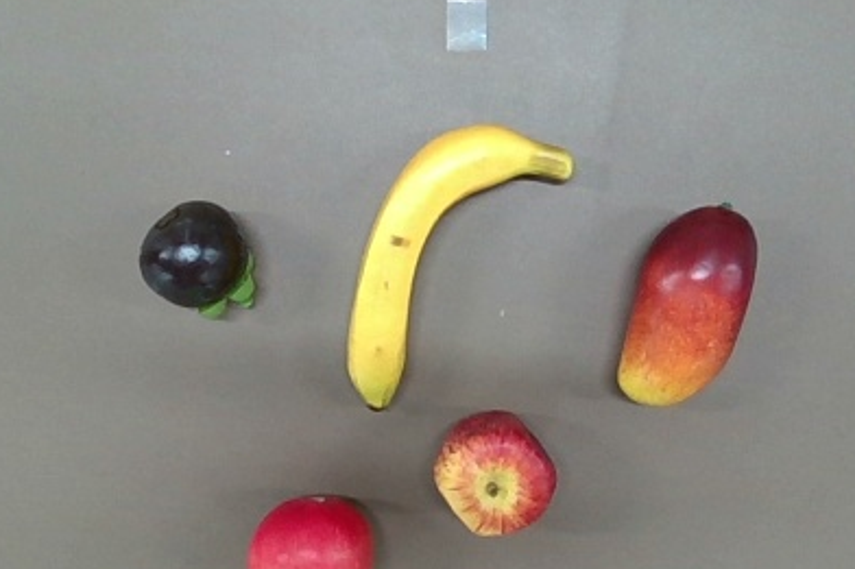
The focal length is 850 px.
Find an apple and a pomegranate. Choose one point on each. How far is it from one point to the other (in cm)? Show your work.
Apple: at (496, 476), depth ≈ 47.9 cm
Pomegranate: at (310, 548), depth ≈ 48.7 cm
Difference in the image plane ≈ 11.4 cm
Depth difference = 48.7 - 47.9 = 0.8 cm
Total distance = sqrt(difference in the image plane^2 + depth difference^2) = sqrt(11.4^2 + 0.8^2) = 11.4 cm
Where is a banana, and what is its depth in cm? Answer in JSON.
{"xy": [461, 162], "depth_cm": 47.4}
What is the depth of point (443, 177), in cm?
47.5
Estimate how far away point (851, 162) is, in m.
0.500
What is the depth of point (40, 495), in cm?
55.5
